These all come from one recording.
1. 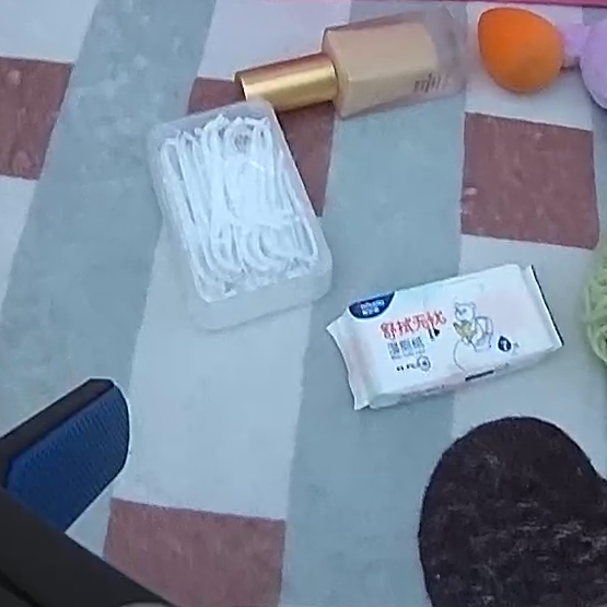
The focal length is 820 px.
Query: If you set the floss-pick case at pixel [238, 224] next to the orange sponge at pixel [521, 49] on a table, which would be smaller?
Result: The orange sponge.
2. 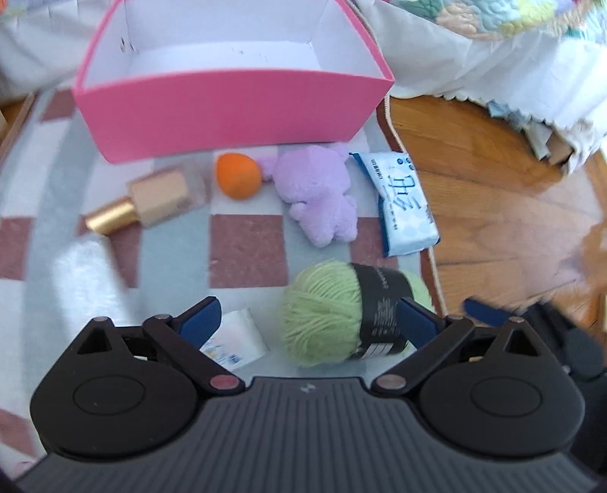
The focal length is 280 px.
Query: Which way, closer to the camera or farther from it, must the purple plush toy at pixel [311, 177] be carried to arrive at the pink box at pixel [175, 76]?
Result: Closer.
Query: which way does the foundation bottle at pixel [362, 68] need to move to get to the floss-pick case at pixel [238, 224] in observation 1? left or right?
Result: Left.
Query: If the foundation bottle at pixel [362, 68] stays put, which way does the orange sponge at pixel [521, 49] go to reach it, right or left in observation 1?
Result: Left.
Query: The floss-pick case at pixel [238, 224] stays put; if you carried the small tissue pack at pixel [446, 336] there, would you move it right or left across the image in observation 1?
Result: Left.
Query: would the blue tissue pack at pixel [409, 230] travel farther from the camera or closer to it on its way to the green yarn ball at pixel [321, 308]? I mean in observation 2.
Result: Closer.
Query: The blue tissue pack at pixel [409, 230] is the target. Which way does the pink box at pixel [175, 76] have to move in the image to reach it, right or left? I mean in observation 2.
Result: Right.
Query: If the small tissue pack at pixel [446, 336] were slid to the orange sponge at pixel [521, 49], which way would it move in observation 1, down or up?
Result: Up.
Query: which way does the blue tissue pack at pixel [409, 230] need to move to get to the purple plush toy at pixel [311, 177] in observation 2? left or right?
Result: Left.
